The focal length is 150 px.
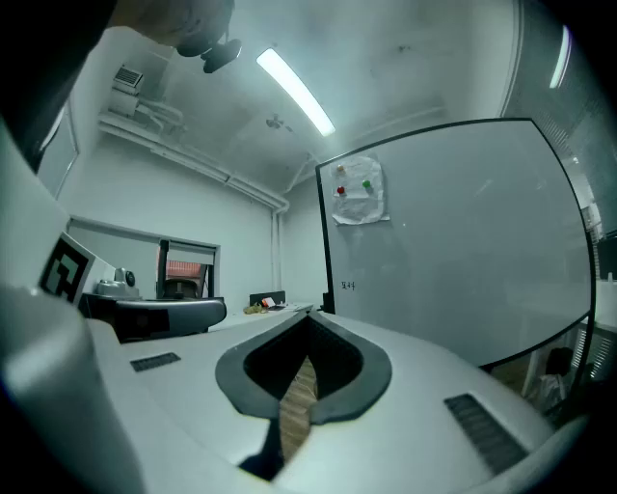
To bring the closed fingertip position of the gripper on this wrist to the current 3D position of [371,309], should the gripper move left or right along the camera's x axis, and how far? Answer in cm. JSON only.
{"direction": "right", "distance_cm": 21.2}

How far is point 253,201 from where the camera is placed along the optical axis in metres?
2.766

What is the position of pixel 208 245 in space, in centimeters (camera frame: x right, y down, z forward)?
(-154.7, 4.4, 201.1)

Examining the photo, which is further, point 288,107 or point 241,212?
point 241,212

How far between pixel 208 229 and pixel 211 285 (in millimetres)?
880

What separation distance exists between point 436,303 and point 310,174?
3.110 m

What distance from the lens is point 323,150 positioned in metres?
2.429

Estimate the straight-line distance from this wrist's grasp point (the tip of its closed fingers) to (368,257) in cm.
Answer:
41.0

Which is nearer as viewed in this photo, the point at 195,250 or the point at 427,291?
the point at 427,291

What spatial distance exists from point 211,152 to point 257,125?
1.010 m

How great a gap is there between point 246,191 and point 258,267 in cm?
141.6

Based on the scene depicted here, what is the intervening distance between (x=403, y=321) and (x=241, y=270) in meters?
2.401

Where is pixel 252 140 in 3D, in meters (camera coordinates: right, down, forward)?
(-0.973, -1.780, 2.134)

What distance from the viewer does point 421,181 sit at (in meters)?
0.394

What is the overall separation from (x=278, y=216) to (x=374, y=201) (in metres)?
2.895

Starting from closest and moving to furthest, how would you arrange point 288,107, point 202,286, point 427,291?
point 427,291 < point 288,107 < point 202,286

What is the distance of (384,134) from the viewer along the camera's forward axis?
1.971 m

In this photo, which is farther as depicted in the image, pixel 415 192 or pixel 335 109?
pixel 335 109

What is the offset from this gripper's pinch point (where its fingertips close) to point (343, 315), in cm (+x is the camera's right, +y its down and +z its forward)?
(13.0, 20.1, 36.0)

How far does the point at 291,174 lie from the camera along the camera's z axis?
3033mm

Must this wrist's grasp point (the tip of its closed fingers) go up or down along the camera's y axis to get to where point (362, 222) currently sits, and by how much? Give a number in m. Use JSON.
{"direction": "up", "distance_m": 0.124}

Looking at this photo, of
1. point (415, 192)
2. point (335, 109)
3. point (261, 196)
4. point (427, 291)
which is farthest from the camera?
point (261, 196)

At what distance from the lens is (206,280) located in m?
2.096

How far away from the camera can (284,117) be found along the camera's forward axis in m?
1.443

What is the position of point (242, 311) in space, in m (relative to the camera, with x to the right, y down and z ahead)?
(-1.034, 1.079, 2.058)

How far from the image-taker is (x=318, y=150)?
2388 mm

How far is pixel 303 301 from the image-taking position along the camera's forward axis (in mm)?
2604
